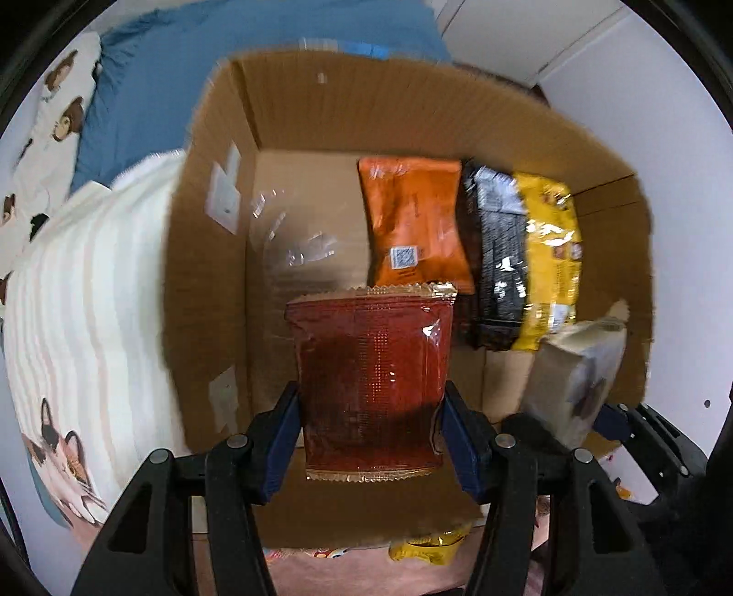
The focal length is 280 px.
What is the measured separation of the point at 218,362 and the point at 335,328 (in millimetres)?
89

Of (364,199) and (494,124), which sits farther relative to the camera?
(364,199)

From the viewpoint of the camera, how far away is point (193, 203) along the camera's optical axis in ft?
0.338

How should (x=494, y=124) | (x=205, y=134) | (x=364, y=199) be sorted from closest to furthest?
1. (x=205, y=134)
2. (x=494, y=124)
3. (x=364, y=199)

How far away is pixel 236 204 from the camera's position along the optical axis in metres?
0.154

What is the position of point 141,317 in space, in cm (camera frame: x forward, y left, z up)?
(16.9, 17.6, -0.3)

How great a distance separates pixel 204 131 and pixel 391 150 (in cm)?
13.2

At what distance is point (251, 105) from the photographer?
0.396ft

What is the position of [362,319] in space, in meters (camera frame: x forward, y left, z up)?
(0.098, 0.001, -0.002)

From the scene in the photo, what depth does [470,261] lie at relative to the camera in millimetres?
197

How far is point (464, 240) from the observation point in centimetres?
19.6

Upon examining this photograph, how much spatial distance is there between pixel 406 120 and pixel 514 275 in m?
0.135

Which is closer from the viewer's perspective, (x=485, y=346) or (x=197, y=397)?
(x=197, y=397)

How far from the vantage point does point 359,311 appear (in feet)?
0.322

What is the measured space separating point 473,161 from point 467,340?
14.4 centimetres

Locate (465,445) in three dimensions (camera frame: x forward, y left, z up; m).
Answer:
(0.079, -0.032, -0.042)

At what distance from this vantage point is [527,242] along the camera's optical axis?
0.191 meters

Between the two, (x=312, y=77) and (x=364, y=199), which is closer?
(x=312, y=77)

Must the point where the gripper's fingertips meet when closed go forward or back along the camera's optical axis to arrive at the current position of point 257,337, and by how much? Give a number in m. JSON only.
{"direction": "forward", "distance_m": 0.066}

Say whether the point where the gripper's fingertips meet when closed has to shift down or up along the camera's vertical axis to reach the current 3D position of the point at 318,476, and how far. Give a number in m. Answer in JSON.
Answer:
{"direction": "down", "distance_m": 0.034}

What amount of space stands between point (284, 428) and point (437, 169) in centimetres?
20.0

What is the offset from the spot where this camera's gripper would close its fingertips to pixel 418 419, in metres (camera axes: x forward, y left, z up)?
(-0.029, -0.021, -0.006)

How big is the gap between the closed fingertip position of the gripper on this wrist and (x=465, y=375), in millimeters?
124

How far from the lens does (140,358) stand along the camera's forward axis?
0.173 meters

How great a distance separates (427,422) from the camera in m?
0.101

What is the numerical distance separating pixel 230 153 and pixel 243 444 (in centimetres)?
14.6

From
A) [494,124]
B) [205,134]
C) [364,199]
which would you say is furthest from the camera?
[364,199]
